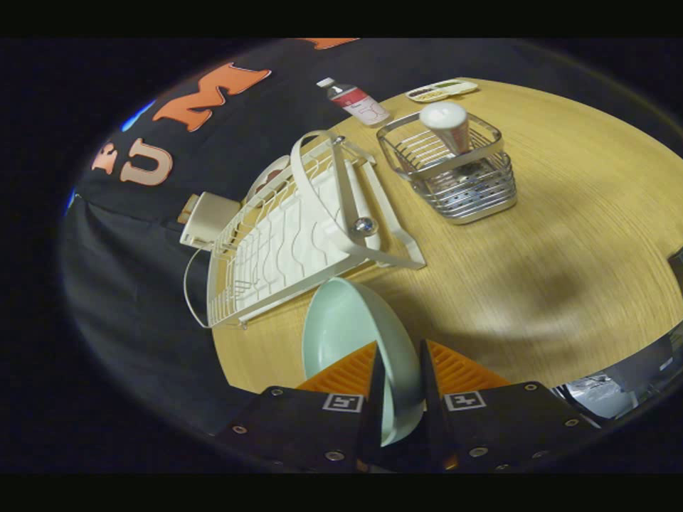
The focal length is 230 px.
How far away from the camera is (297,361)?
303 millimetres

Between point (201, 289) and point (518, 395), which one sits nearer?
point (518, 395)

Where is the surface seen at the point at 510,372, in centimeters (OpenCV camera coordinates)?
(13.4, 11.3, 13.1)

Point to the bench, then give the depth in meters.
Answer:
[570,235], 0.121 meters

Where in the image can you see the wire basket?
[453,178]

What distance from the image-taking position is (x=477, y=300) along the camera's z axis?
0.563 ft

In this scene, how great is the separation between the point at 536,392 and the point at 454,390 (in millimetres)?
36

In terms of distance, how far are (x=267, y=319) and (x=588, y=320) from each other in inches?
17.13

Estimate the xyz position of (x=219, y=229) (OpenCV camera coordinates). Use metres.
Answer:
(-0.377, -0.094, 0.639)

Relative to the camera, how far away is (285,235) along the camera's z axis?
41.7 cm

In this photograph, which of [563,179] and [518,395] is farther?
[563,179]

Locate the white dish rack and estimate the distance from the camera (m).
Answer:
(286, 227), 0.425 m

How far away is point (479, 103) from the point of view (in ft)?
0.737

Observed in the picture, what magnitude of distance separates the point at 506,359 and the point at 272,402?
0.592 feet

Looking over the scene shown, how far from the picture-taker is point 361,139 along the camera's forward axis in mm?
386

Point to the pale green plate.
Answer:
(350, 341)

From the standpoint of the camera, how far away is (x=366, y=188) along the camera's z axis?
0.312 m

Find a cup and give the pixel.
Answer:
[449,124]

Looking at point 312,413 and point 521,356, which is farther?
point 521,356

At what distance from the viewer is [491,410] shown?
4.9 cm

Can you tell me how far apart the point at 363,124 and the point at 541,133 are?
329 mm

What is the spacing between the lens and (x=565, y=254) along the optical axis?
0.122 metres
